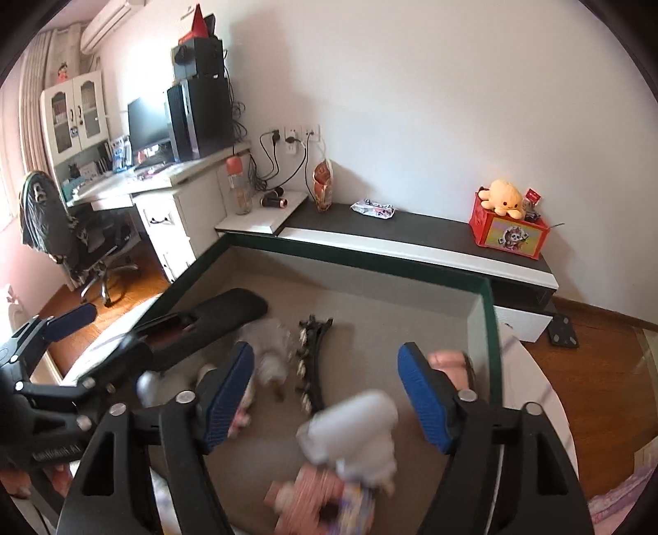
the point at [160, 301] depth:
0.196 m
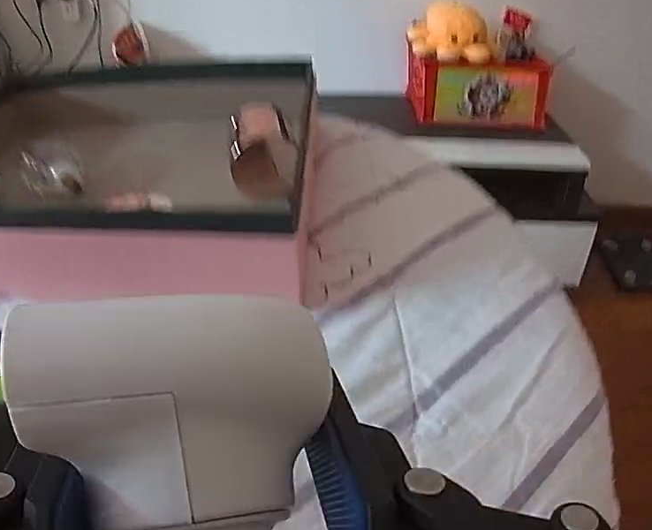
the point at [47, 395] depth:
0.076 m
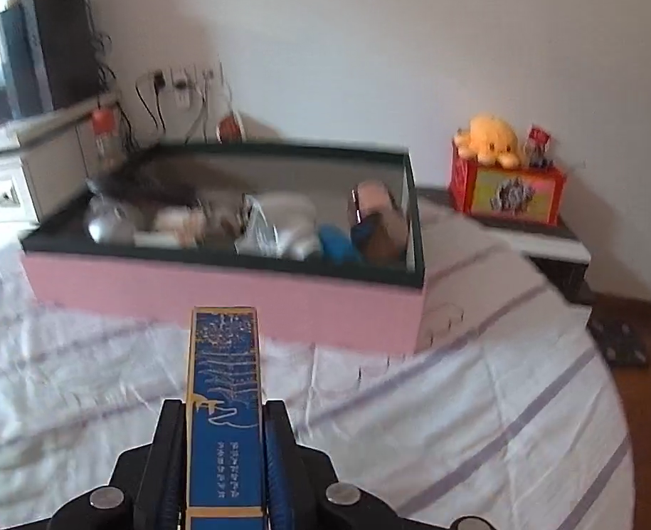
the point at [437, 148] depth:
1.351 m
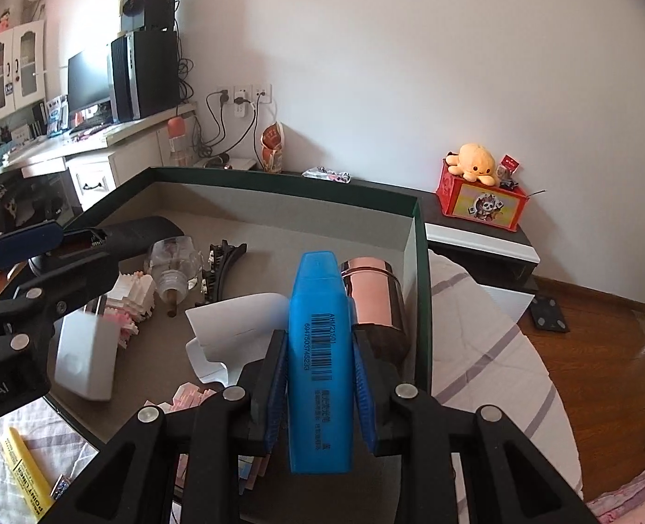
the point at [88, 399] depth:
0.104 m
